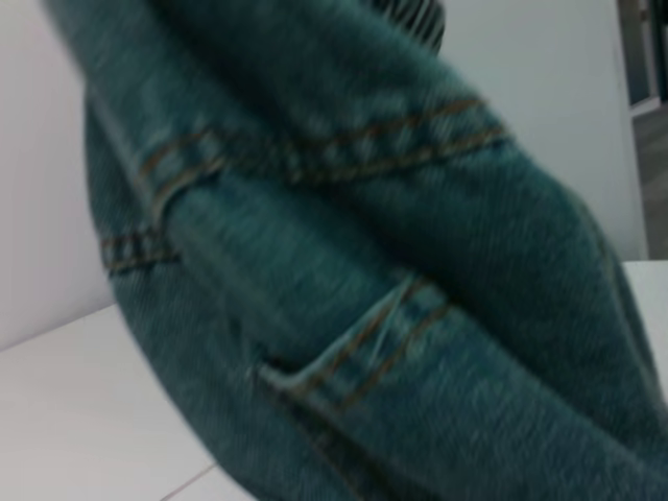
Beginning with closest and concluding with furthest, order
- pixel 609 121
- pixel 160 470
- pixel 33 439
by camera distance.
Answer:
1. pixel 160 470
2. pixel 33 439
3. pixel 609 121

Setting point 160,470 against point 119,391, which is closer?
point 160,470

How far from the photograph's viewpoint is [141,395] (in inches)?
23.74

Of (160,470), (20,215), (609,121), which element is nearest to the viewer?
(160,470)

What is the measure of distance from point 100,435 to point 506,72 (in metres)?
0.534

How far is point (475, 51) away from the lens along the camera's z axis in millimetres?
695

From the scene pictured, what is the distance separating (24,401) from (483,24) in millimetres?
626

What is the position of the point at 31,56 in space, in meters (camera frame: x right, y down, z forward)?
(-0.440, -0.295, 0.958)

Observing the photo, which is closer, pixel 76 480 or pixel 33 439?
pixel 76 480

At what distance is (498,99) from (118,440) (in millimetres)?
509

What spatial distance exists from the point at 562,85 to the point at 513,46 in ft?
0.216

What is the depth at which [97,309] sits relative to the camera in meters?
1.014

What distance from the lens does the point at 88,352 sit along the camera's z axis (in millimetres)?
796

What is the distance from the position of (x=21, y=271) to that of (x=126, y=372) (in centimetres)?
34.7

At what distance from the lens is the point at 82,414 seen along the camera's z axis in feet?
1.941

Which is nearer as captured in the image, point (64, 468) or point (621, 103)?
point (64, 468)

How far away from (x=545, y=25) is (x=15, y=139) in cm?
73.2

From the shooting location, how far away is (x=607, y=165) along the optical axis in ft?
2.135

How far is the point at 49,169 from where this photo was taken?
3.176 feet

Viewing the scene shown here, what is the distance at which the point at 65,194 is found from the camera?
985 millimetres

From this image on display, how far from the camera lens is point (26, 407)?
65.2cm

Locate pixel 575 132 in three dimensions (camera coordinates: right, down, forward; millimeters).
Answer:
(256, -126, 659)

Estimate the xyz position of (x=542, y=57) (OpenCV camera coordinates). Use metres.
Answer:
(0.220, -0.202, 0.657)
